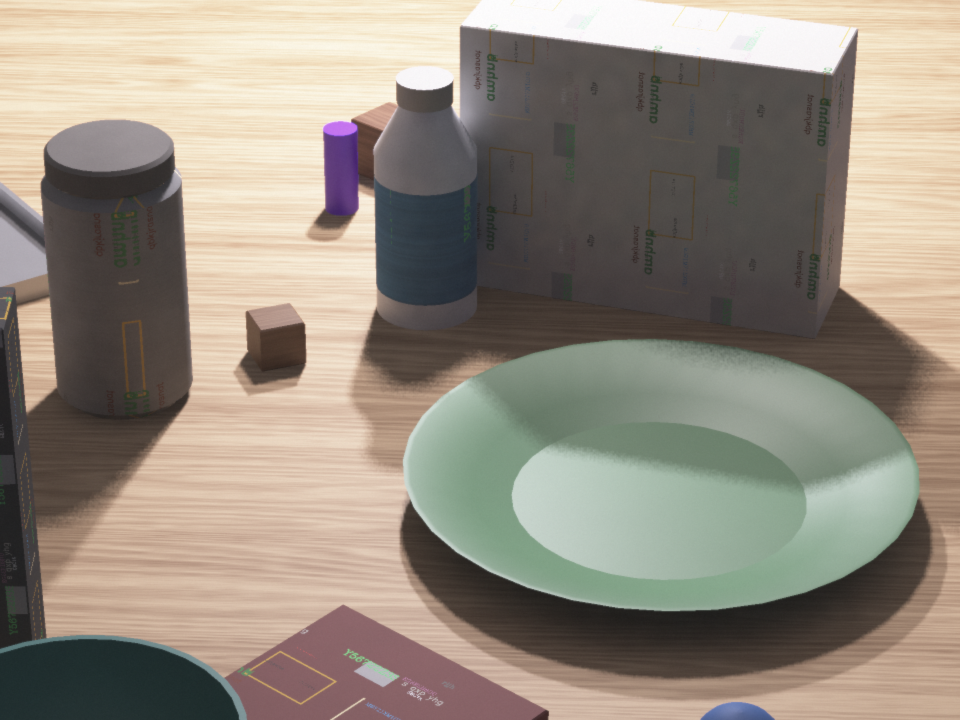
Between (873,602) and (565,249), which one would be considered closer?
(873,602)

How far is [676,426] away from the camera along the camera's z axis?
143.1cm

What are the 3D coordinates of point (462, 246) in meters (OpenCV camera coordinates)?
(-0.009, -0.060, 1.510)

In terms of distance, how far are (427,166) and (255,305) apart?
0.14 metres

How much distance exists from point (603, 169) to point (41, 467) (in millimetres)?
338

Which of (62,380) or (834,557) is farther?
(62,380)

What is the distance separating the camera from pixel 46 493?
1.38 m

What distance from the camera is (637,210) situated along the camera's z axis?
1514 millimetres

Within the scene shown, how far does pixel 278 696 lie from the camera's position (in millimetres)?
1201

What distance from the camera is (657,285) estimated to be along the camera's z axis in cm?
153.2

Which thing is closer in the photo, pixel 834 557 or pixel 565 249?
pixel 834 557

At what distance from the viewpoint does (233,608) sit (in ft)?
4.26

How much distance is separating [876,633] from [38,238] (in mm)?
575

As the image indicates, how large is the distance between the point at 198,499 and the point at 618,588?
8.65 inches

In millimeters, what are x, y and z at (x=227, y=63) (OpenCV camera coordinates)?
(-163, -191, 1835)

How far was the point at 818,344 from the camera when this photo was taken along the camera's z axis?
1513 millimetres

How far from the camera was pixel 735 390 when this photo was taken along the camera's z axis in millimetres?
1444

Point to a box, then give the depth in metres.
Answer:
[660, 157], 1.495 metres

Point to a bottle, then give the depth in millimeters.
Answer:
(425, 207), 1490 millimeters
